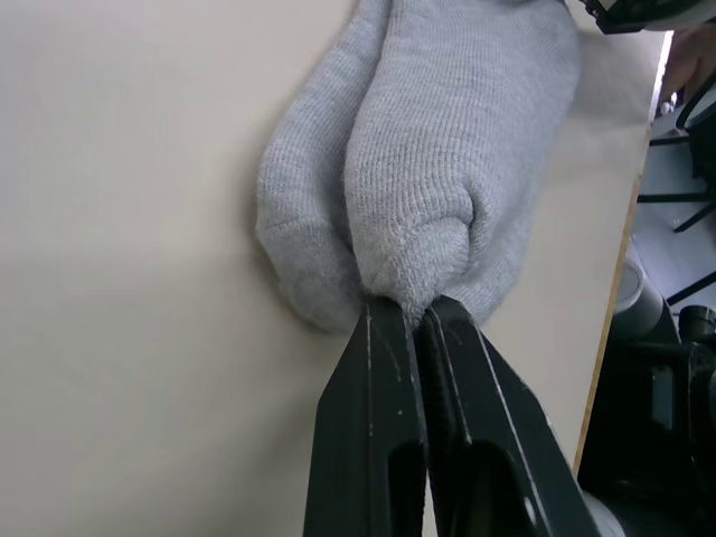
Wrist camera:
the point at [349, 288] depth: 0.092 m
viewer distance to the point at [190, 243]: 0.095 m
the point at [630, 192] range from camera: 0.198 m
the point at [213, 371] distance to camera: 0.092 m
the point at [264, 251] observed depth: 0.098 m
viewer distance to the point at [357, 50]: 0.123 m
